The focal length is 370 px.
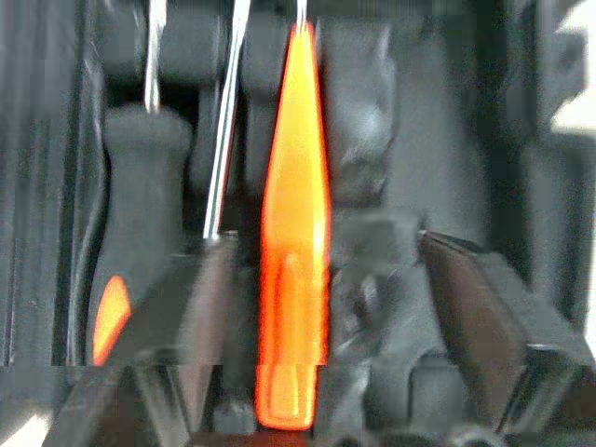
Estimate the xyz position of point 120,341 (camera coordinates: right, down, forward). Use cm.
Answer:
(-3.0, 2.0, 6.3)

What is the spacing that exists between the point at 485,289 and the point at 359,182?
0.149ft

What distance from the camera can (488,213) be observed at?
125 mm

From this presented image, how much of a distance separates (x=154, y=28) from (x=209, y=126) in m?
0.033

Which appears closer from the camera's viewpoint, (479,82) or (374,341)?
(374,341)

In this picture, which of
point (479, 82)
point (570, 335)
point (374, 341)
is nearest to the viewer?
point (570, 335)

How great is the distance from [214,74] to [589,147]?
0.118 metres

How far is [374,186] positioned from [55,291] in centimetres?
9.4

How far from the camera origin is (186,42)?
0.344 ft

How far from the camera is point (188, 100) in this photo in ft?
0.355

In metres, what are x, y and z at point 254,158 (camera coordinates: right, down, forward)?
(-0.013, -0.020, 0.107)

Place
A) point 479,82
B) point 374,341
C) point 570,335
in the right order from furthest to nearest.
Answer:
point 479,82 > point 374,341 > point 570,335

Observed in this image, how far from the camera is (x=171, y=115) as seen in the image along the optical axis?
10.2 cm

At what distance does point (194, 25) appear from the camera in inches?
4.13

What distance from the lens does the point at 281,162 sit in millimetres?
102

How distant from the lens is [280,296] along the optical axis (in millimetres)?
99

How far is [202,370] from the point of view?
7.3cm

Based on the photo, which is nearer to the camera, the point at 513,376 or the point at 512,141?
the point at 513,376

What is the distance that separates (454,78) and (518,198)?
0.047m

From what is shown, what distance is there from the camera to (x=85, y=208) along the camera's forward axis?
0.336ft

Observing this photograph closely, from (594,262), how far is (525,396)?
73 millimetres

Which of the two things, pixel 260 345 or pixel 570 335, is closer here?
pixel 570 335

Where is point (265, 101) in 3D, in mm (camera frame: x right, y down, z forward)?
(-9, -36, 108)
